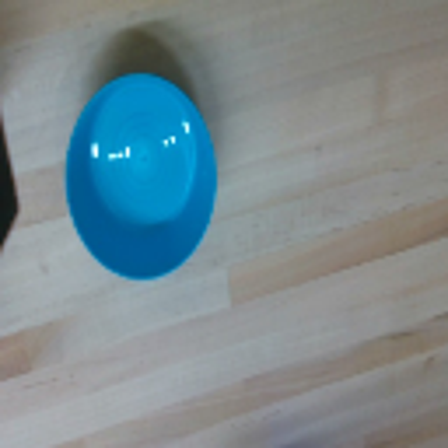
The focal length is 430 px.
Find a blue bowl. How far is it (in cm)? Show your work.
Pixel: (141, 176)
Edge pixels: (68, 176), (215, 176)
Size in pixels = 215 − 68 = 147 px
Actual size ≈ 11.8 cm
Depth = focal length × actual size ÷ size in pixels = 430 × 11.8 ÷ 147 = 34.5 cm
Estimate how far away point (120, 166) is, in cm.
37.2
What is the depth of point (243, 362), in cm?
46.3
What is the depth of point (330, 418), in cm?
51.1
